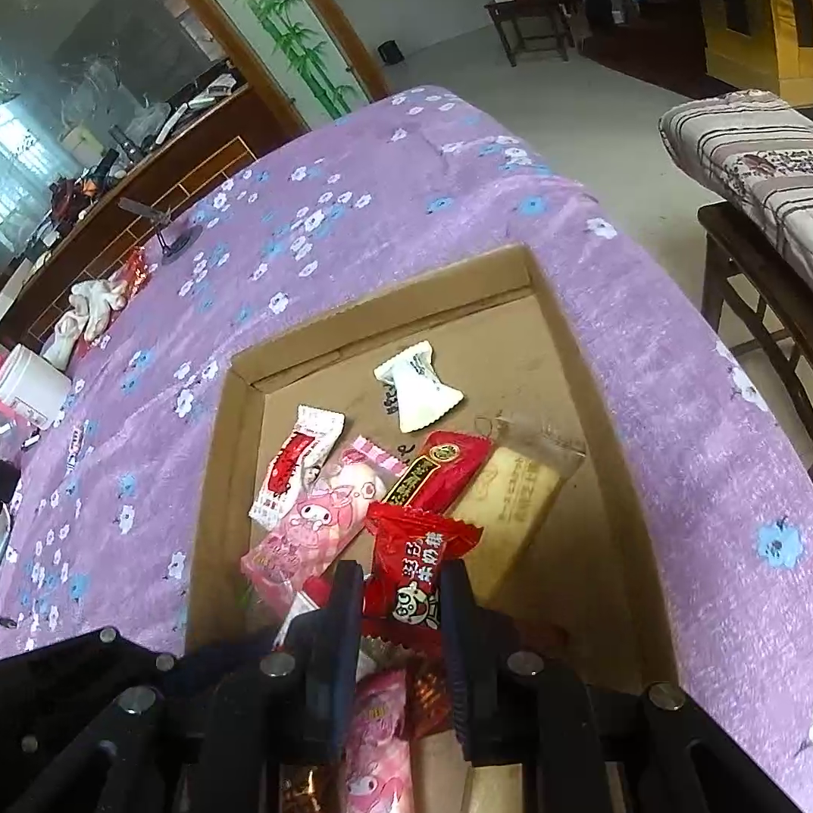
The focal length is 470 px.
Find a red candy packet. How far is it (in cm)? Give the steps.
Position in the image: (414, 542)
Edges: (387, 640), (427, 513)
Size in the image = √((427 − 387)² + (640 − 513)²) = 133 px
Real size ≈ 3.6 cm
Distance from the camera = focal length × real size ÷ size in the image = 470 × 3.6 ÷ 133 = 12.7 cm
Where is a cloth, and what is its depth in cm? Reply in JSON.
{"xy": [411, 186], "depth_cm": 38.3}
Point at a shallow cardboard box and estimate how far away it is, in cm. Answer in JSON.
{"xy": [490, 316], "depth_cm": 26.3}
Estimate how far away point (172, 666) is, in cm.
13.6
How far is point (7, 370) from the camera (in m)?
0.456
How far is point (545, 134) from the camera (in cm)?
158.5
